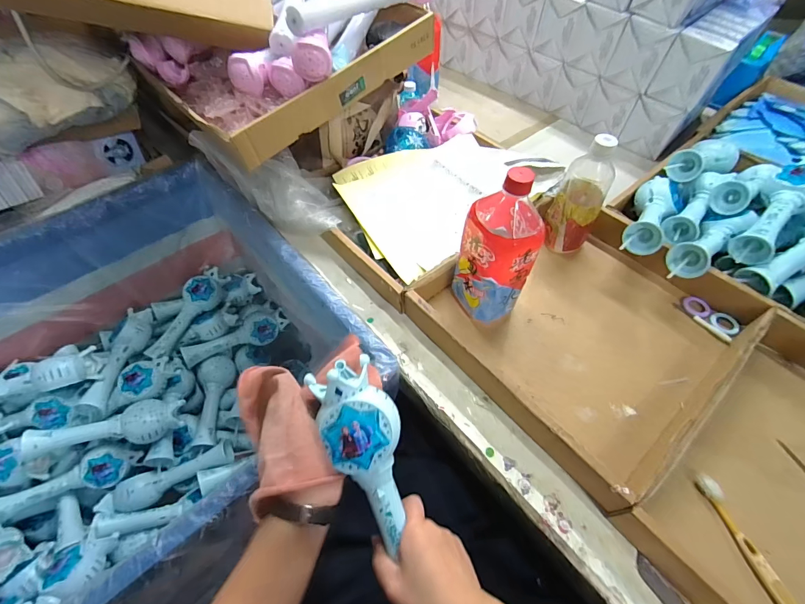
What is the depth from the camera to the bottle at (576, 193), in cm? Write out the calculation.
Opposite edges: (611, 135), (553, 251)
Physical size across the view ~ 20.1 cm
Apparent size = sqrt((611 - 553)**2 + (251 - 135)**2) = 130 px
Focal length ~ 370 px
Distance = focal length * physical size / apparent size = 370 * 20.1 / 130 = 57.2 cm
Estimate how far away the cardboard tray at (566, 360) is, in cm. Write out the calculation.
Opposite edges: (441, 265), (662, 482)
Physical size across the view ~ 43.7 cm
Apparent size = sqrt((662 - 441)**2 + (482 - 265)**2) = 310 px
Distance = focal length * physical size / apparent size = 370 * 43.7 / 310 = 52.2 cm
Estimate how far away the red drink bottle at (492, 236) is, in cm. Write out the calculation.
Opposite edges: (530, 168), (468, 315)
Physical size across the view ~ 20.6 cm
Apparent size = sqrt((530 - 468)**2 + (315 - 168)**2) = 160 px
Distance = focal length * physical size / apparent size = 370 * 20.6 / 160 = 47.6 cm
